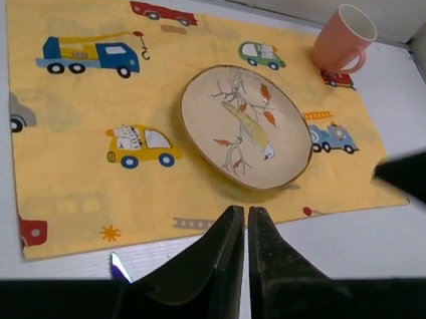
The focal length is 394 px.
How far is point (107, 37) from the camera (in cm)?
51.3
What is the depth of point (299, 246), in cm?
50.5
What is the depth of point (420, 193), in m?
0.284
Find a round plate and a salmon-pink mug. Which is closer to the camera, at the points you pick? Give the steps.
Round plate: pixel (245, 126), depth ≈ 54.8 cm
Salmon-pink mug: pixel (342, 38), depth ≈ 65.3 cm
Comparison: 54.8 < 65.3
Closer to the camera: round plate
